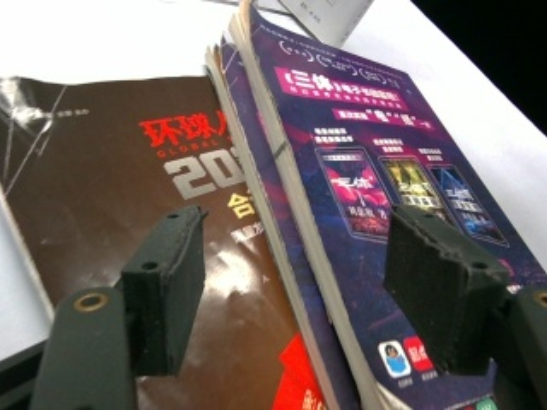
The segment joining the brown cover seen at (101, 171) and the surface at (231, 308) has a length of 8.2 centimeters.
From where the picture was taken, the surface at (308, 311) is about 15.8 centimeters away.
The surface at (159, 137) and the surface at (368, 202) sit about 11.6 centimeters from each other.
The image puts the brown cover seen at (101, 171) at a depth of 16.2 centimeters.
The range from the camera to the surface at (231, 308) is 15.2 centimeters.
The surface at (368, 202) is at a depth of 20.5 centimeters.
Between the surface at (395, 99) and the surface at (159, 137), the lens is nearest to the surface at (159, 137).
